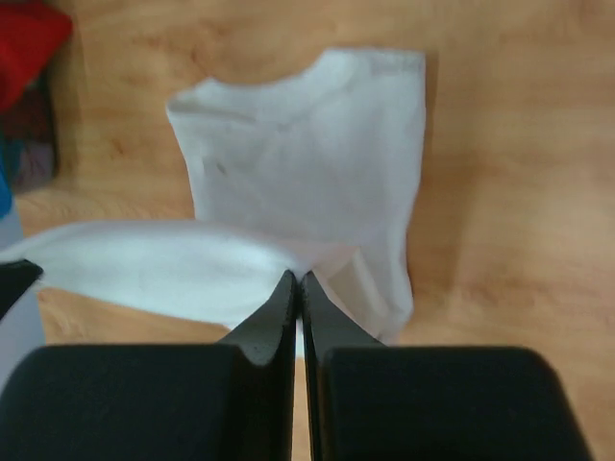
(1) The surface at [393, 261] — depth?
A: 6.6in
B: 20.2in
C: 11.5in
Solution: C
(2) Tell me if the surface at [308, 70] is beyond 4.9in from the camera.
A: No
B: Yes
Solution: B
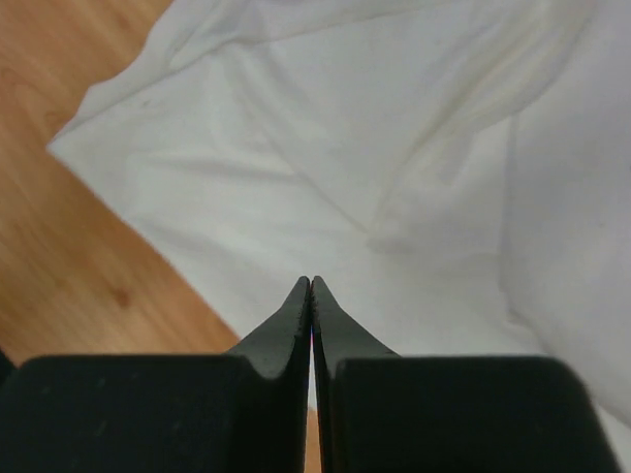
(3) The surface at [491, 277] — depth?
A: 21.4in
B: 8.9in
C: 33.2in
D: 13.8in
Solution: B
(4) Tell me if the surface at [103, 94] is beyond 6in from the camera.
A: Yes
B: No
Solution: A
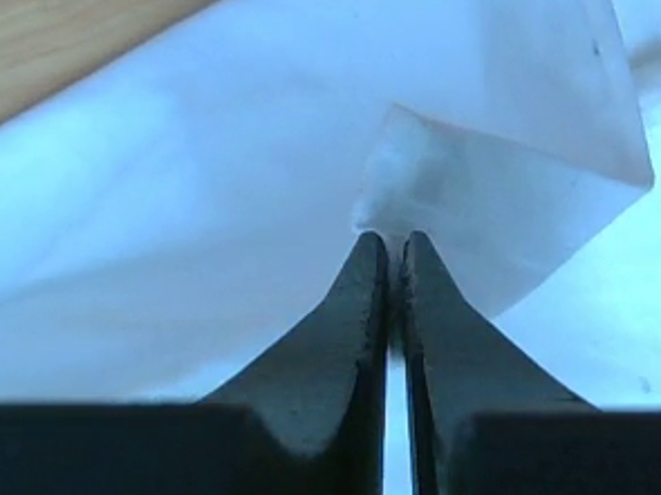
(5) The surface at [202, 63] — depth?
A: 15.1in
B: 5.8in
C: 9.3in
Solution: C
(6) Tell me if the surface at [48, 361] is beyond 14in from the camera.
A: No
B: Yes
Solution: A
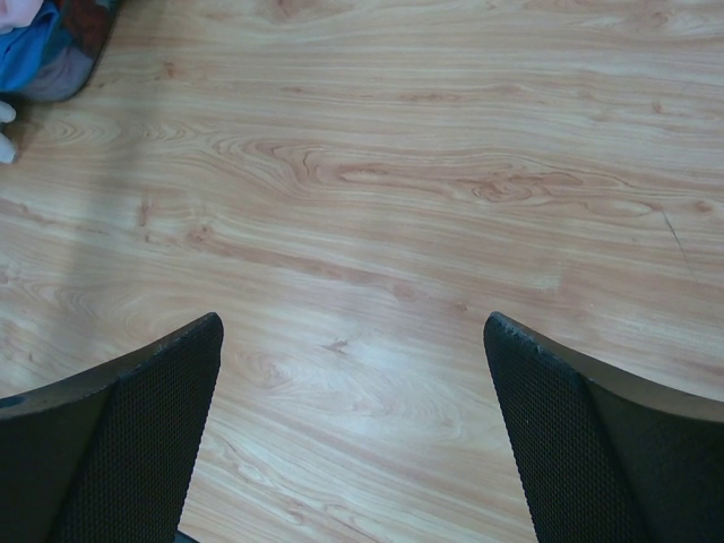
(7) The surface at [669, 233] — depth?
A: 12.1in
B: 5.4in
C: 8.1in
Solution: A
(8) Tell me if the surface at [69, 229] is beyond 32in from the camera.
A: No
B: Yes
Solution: A
